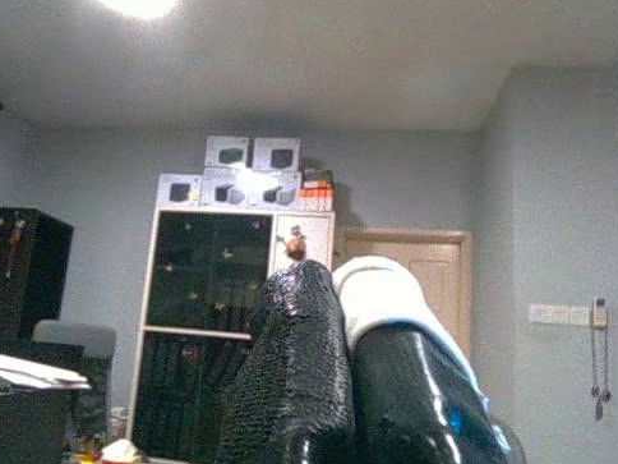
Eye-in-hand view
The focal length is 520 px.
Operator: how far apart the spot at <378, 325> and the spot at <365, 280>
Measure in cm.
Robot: 1.8
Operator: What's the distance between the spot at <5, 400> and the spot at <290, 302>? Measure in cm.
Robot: 115.7
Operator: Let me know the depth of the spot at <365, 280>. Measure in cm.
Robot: 9.3
